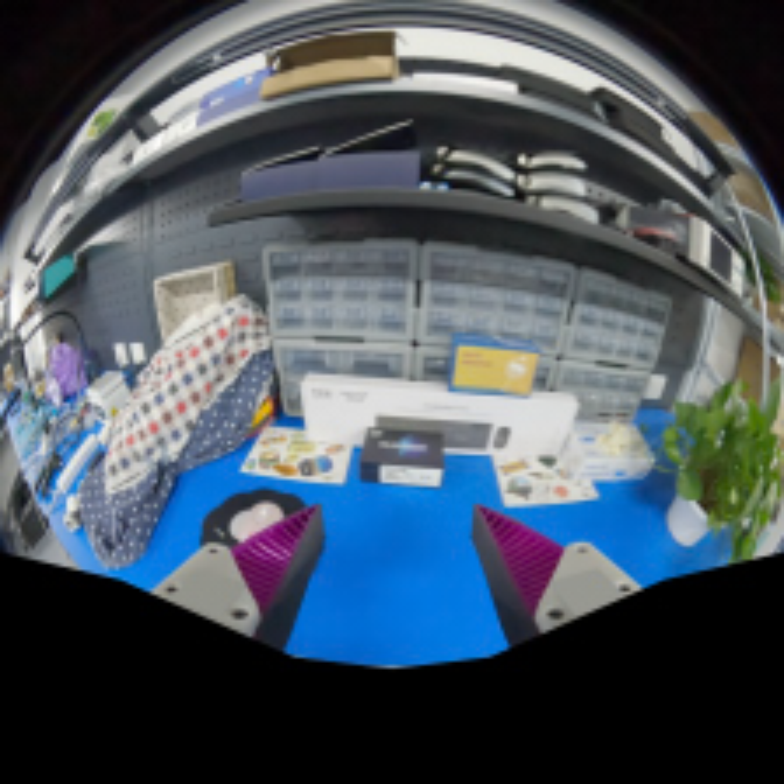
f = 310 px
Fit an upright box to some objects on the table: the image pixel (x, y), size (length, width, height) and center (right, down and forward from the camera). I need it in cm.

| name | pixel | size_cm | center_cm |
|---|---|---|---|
| black small box | [386, 456] | [14.0, 8.9, 5.4] | [2.0, 12.4, 54.9] |

